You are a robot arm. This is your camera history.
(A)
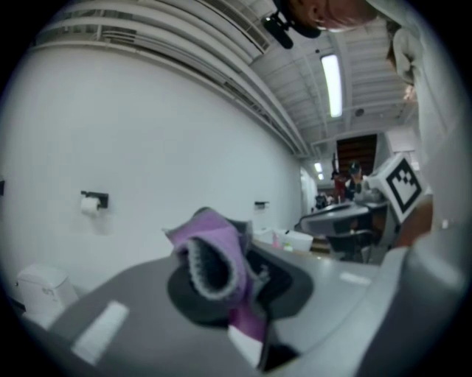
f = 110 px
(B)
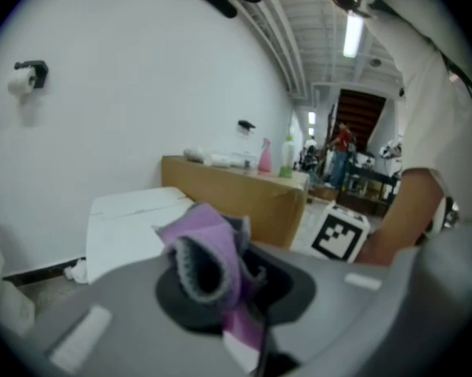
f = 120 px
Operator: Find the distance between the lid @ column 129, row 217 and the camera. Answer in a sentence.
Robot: It's about 0.32 m away.
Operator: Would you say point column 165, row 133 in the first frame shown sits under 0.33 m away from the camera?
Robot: No.
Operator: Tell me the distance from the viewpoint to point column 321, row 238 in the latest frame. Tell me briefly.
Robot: Close to 0.14 m.
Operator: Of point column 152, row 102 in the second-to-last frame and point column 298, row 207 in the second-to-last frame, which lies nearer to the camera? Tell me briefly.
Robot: point column 152, row 102 in the second-to-last frame
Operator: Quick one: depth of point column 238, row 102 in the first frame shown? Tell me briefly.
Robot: Depth: 1.50 m.
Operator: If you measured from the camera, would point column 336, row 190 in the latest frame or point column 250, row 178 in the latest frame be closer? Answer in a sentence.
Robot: Point column 250, row 178 in the latest frame sits closer.
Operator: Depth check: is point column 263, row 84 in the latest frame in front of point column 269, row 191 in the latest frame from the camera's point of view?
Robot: No.
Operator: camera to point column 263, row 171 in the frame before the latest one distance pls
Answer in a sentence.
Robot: Point column 263, row 171 in the frame before the latest one sits about 1.80 m away.
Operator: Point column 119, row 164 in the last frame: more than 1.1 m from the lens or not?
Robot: No.
